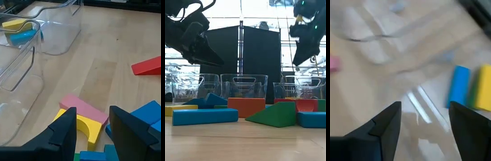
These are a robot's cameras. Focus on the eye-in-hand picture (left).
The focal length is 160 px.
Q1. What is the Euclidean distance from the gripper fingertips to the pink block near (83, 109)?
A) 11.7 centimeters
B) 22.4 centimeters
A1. A) 11.7 centimeters

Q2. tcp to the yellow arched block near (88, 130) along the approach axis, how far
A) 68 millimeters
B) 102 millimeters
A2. A) 68 millimeters

